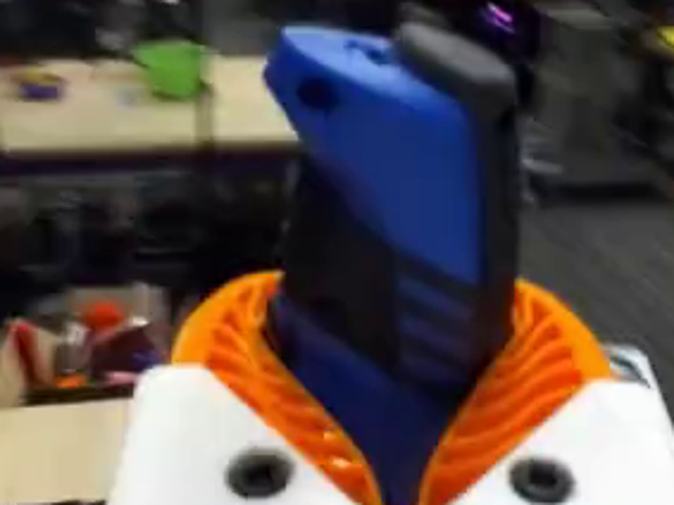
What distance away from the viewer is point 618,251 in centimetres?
330.6

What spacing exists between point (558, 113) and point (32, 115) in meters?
2.79

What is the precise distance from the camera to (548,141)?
4264 millimetres

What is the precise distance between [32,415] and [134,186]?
5.584ft

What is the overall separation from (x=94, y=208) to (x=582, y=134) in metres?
2.53

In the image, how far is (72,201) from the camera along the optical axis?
253.2 cm

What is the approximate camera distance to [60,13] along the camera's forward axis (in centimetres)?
362.7

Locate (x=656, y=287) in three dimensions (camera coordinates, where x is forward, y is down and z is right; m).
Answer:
(3.039, 0.122, 1.127)

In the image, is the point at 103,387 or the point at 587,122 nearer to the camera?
the point at 103,387

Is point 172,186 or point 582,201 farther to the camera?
point 582,201

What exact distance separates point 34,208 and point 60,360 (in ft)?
4.91

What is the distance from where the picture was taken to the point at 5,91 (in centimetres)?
219.9

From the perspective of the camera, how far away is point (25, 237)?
8.029 feet

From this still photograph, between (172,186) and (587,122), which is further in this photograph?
(587,122)

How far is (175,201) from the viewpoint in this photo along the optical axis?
8.593 feet

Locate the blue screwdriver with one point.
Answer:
(398, 246)

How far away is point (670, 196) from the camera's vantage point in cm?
386.4

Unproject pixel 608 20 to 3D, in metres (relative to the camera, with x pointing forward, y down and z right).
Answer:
(4.045, -1.100, 1.283)
